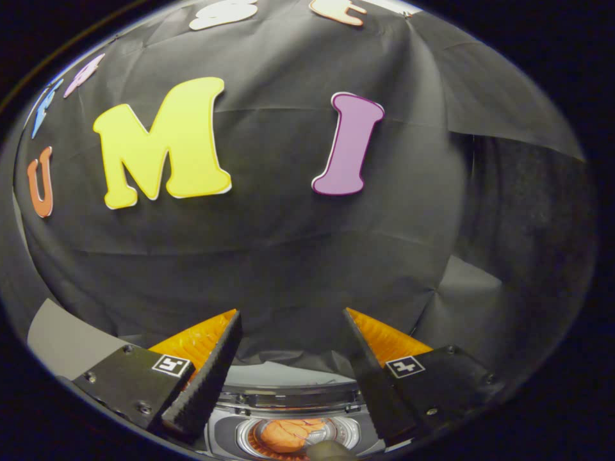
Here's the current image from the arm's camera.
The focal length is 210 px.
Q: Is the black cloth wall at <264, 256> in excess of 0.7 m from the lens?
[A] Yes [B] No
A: B
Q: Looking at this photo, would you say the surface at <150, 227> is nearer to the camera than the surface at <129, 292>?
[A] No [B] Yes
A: B
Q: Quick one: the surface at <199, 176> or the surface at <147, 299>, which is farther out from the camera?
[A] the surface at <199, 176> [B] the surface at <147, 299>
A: B
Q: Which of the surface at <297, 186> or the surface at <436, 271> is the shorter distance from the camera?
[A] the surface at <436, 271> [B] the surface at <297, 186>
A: B
